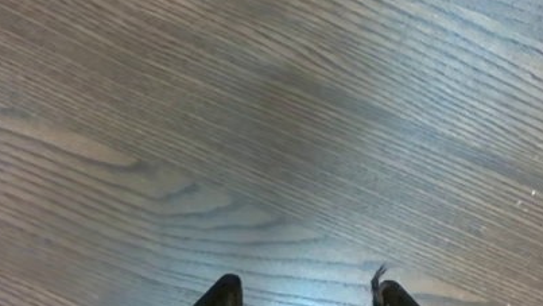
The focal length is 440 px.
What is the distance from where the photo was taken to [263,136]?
0.920 feet

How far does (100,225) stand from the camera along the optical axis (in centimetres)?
31.2

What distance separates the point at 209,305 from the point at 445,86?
0.728 feet

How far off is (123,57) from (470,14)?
0.701ft

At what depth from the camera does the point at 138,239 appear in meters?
0.310

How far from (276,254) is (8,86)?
0.206 m

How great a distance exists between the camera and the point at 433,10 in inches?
9.74

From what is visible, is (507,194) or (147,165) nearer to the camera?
(507,194)

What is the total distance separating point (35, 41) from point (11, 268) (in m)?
0.162

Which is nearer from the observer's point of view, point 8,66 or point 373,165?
point 373,165

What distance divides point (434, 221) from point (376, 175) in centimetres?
4.9

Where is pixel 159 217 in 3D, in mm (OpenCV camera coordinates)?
(-74, 43, 304)

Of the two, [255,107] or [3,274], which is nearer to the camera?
[255,107]

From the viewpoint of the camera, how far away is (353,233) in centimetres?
28.5

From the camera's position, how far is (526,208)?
264 millimetres

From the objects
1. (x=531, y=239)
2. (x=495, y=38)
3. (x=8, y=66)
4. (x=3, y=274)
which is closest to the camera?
(x=495, y=38)

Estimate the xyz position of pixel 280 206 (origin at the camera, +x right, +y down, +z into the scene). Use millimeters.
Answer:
(7, 35, 289)

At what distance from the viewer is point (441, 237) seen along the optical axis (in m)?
0.277

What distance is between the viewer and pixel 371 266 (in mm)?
288

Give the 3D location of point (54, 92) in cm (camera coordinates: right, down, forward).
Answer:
(-13.9, -3.9, 29.6)

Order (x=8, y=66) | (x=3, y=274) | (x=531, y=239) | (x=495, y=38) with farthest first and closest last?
1. (x=3, y=274)
2. (x=8, y=66)
3. (x=531, y=239)
4. (x=495, y=38)

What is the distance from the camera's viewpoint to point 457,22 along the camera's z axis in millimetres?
247

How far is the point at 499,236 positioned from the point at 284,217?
140 millimetres
